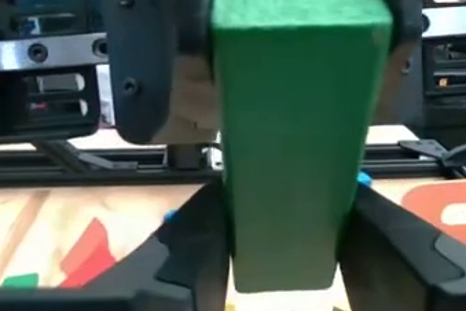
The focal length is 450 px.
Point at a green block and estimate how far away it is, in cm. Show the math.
Pixel: (293, 132)
Edges: (222, 137), (367, 130)
Size in pixels = √((367 - 222)² + (137 - 130)²) = 145 px
Physical size ≈ 2.4 cm
Depth = focal length · physical size / size in pixels = 450 · 2.4 / 145 = 7.4 cm
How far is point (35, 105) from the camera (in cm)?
14.9
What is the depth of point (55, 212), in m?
0.528
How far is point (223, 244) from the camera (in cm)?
8.3
